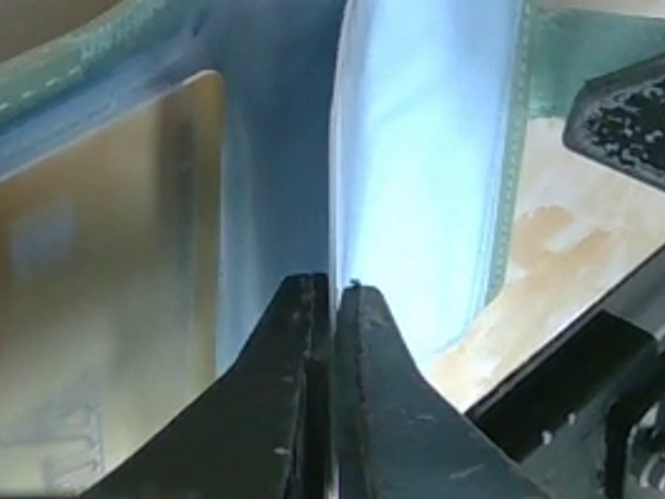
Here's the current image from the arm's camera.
true distance the spot at (x=380, y=26) to the spot at (x=3, y=372) (inches) ... 3.1
the spot at (x=345, y=171) camera range (inches) ... 7.2
viewer distance to the spot at (x=159, y=191) (inches) ... 6.2
the spot at (x=222, y=267) depth (from camera) (inches) ... 6.9
dist the spot at (x=345, y=171) to the spot at (x=319, y=354) (inches) ... 2.7
the spot at (x=319, y=354) camera distance (inches) ... 4.6
less depth (the spot at (x=606, y=214) vs the spot at (x=3, y=372)) ... spot at (x=3, y=372)
the spot at (x=380, y=26) depth (inches) ... 6.8
